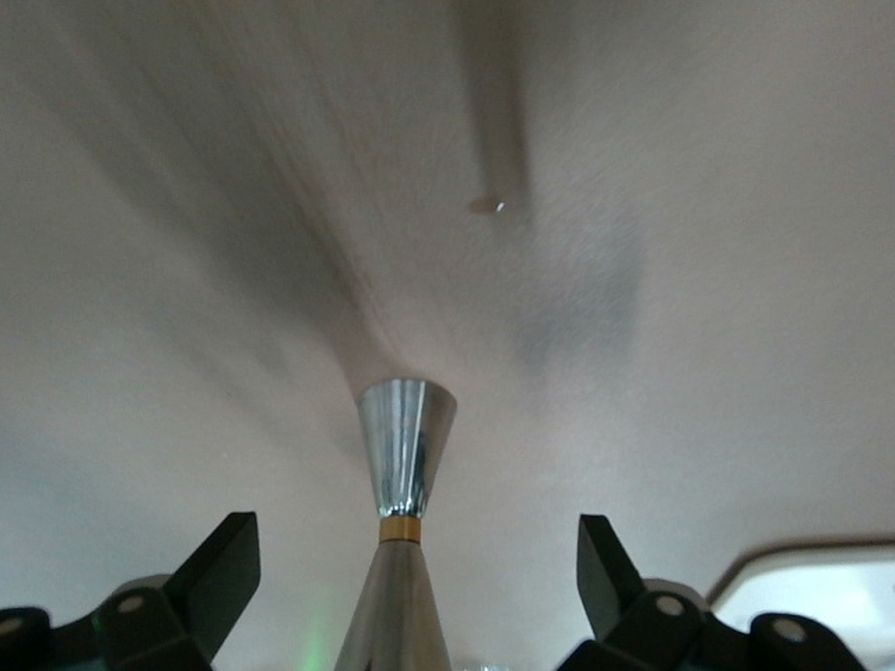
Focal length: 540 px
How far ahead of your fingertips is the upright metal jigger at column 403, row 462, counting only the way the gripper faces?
Roughly 32 mm ahead of the tips.

